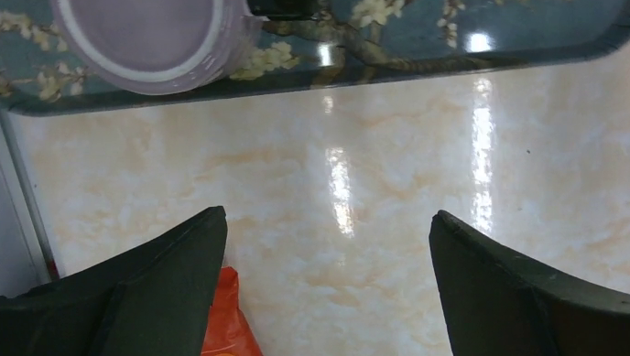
farther of the spot at x=579, y=151 and the lilac mug seen at x=145, y=14:
the spot at x=579, y=151
d(the spot at x=579, y=151, the spot at x=334, y=106):
19 cm
true distance the floral tray seen at x=497, y=14 to the lilac mug seen at x=145, y=14:
22 cm
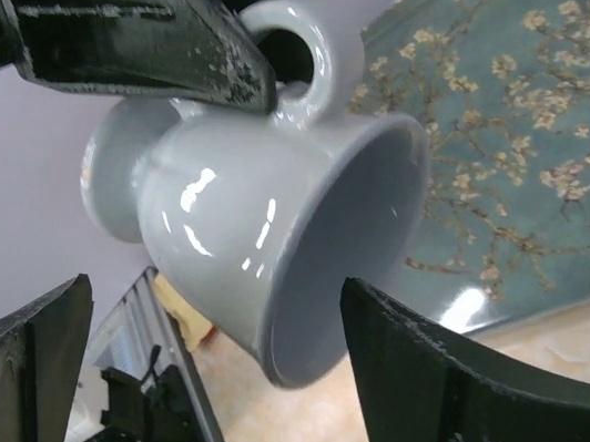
farther of the spot at x=234, y=100 and the spot at x=355, y=22:
the spot at x=355, y=22
d(the spot at x=365, y=98, the spot at x=242, y=201):
53 cm
true distance the mug seen at x=258, y=230 to the spot at x=357, y=55:
5 cm
